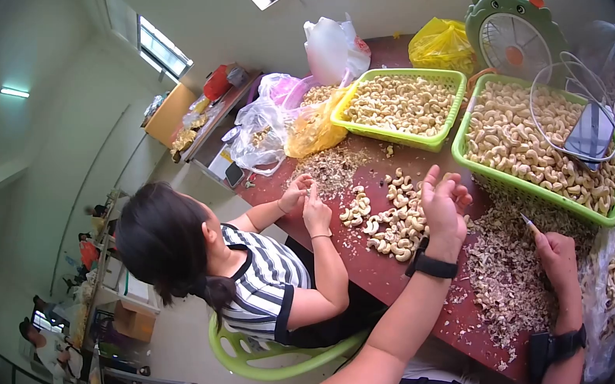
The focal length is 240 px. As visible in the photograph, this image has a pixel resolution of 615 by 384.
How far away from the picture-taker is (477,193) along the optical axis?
1.228 feet

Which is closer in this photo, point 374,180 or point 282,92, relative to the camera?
point 374,180

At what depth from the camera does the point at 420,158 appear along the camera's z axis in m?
0.497

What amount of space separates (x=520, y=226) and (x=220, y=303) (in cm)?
53.4

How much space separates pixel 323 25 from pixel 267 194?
0.666 meters

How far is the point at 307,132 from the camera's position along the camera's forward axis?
71.6cm

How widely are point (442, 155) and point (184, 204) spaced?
1.739 ft

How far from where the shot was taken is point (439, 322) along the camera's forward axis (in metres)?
0.302

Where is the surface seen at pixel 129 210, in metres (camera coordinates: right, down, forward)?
(-0.286, 0.029, 0.307)

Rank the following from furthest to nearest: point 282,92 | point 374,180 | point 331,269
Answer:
point 282,92 > point 374,180 > point 331,269

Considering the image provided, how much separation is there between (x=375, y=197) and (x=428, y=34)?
0.530 meters

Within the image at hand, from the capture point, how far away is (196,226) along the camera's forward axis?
35.4 cm

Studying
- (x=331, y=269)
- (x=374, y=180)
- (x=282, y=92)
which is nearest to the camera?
(x=331, y=269)

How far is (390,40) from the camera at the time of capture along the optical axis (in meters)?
0.830

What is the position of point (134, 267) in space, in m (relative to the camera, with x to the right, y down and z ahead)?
(-0.283, 0.123, 0.302)

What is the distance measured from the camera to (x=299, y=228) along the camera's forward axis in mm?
614

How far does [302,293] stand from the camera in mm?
438

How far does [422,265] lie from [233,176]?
86.3cm

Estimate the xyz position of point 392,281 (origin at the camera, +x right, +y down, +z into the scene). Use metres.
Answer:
(0.153, 0.160, 0.393)

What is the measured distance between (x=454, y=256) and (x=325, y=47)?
2.687 ft

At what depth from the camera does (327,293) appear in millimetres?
433
